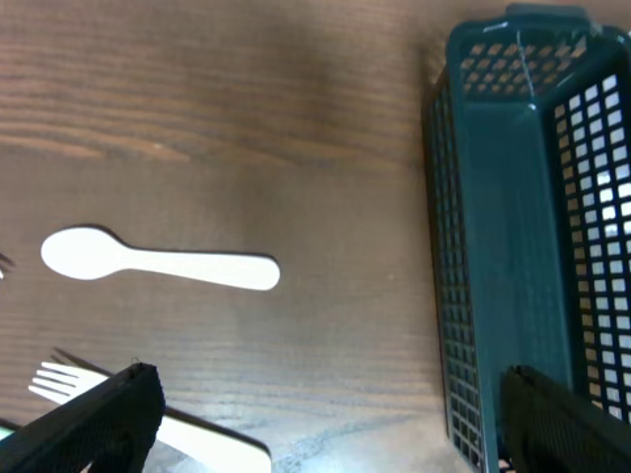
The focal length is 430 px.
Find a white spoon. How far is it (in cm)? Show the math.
Location: (82, 251)
Endpoints: (41, 250), (276, 264)
Size in the image = √((276 − 41)² + (264 − 250)²) = 235 px
True size ≈ 15.9 cm
Distance from the camera = focal length × true size ÷ size in the image = 430 × 15.9 ÷ 235 = 29.1 cm
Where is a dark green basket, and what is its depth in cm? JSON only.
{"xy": [555, 277], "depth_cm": 33.1}
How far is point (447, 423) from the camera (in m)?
0.31
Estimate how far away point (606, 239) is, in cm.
28.9
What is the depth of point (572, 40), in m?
0.27
